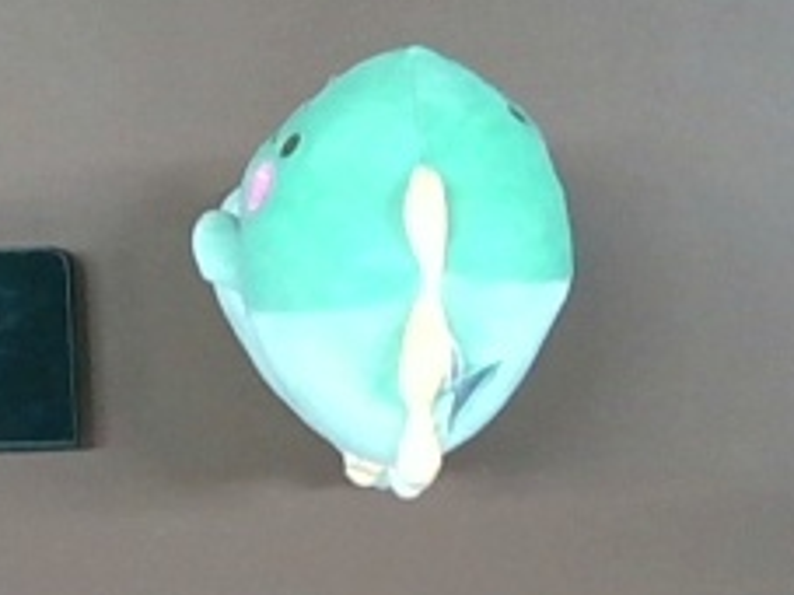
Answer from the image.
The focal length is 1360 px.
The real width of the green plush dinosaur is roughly 11.2 centimetres.
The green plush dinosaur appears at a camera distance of 38.7 centimetres.
